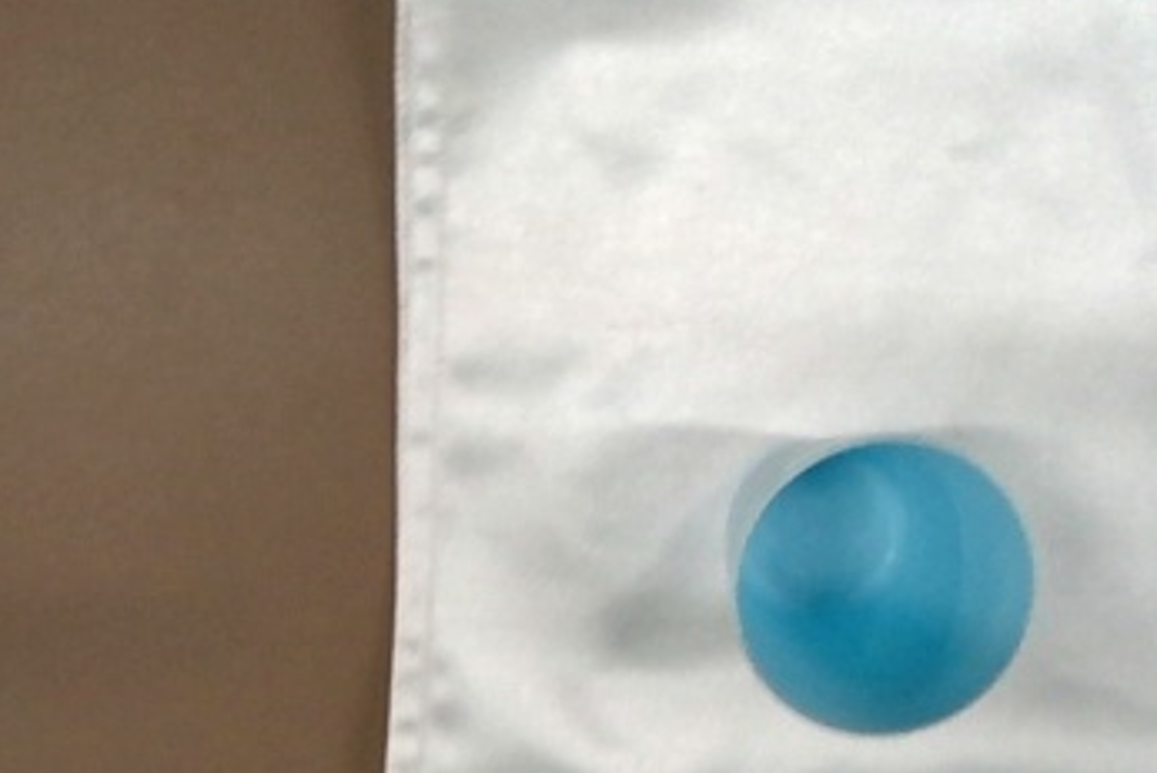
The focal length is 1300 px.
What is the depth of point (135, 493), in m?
0.398
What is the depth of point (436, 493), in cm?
39.8
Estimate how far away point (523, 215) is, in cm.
38.5
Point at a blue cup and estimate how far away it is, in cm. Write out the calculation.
Location: (887, 620)
Edge pixels: (737, 587), (1031, 587)
Size in the image = 1031 - 737 = 294 px
Actual size ≈ 7.7 cm
Distance = focal length · actual size / size in the image = 1300 · 7.7 / 294 = 34.0 cm
